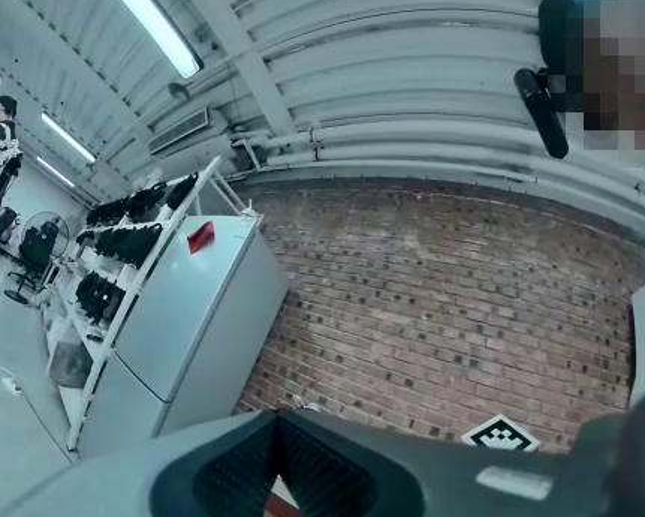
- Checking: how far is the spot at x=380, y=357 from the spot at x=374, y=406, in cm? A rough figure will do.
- Roughly 25cm
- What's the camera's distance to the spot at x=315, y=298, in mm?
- Roughly 1375mm
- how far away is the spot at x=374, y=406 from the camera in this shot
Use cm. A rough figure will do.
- Roughly 95cm
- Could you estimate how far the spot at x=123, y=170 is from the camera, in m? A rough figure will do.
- Roughly 3.28m
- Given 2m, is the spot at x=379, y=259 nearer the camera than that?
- Yes
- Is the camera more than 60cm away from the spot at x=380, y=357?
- Yes
